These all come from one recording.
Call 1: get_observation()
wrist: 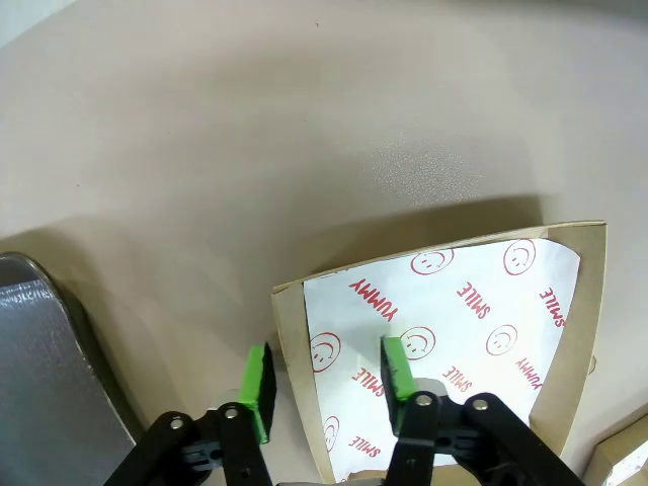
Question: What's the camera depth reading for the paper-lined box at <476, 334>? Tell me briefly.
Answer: The depth is 159 millimetres.

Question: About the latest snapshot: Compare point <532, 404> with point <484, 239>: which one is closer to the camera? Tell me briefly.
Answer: Point <484, 239> is nearer.

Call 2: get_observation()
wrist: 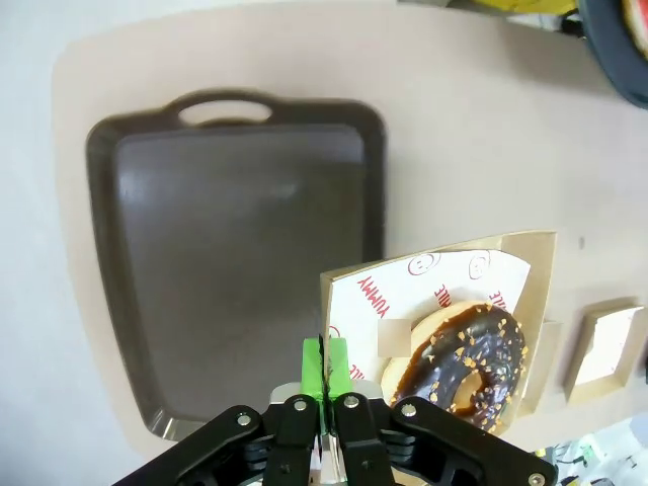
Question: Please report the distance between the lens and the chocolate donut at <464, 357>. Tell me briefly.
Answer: 149 millimetres or so.

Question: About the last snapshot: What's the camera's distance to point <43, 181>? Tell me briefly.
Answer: 330 millimetres.

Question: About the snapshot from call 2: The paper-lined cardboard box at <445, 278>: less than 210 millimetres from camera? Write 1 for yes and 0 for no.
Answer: 1

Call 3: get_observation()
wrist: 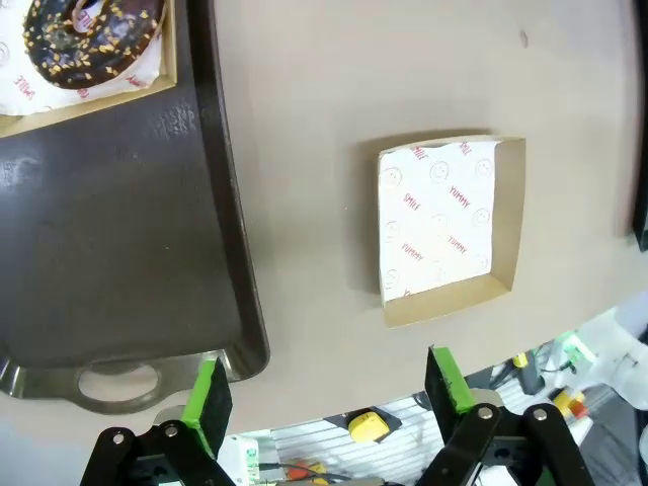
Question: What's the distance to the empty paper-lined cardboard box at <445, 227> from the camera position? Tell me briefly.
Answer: Its depth is about 299 millimetres.

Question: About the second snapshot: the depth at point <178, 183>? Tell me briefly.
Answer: It's about 333 millimetres away.

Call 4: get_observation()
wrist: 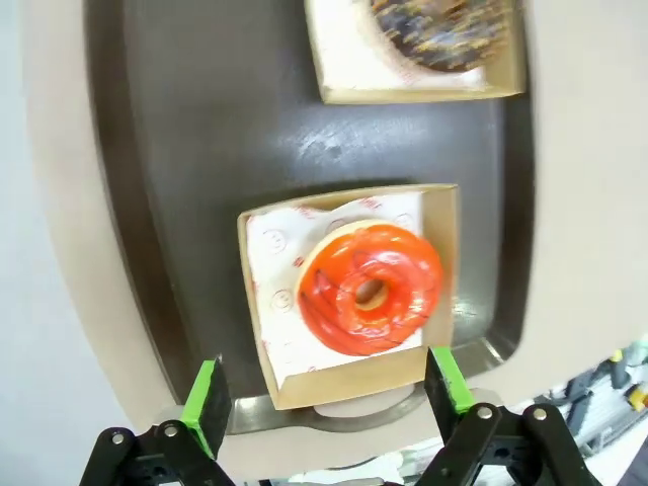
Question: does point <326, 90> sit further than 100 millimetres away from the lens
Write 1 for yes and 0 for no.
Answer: 1

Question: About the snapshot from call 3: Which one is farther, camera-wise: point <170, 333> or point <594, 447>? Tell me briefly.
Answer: I think point <594, 447>.

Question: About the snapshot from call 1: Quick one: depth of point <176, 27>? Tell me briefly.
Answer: I'd say 117 millimetres.

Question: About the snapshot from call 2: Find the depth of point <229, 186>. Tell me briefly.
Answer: Maybe 334 millimetres.

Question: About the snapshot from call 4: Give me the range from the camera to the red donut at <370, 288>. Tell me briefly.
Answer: Its depth is about 237 millimetres.

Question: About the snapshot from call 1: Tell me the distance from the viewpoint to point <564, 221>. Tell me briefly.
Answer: Point <564, 221> sits about 145 millimetres away.

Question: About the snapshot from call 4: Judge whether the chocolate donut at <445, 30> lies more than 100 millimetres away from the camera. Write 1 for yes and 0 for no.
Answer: 1

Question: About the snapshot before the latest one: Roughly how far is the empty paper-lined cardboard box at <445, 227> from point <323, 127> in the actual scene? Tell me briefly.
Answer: They're about 135 millimetres apart.

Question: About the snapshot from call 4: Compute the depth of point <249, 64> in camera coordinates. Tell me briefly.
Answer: The depth is 203 millimetres.

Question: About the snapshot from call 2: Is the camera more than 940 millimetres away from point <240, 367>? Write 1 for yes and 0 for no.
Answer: 0

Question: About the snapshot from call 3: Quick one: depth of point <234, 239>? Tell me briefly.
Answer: Roughly 248 millimetres from the viewpoint.

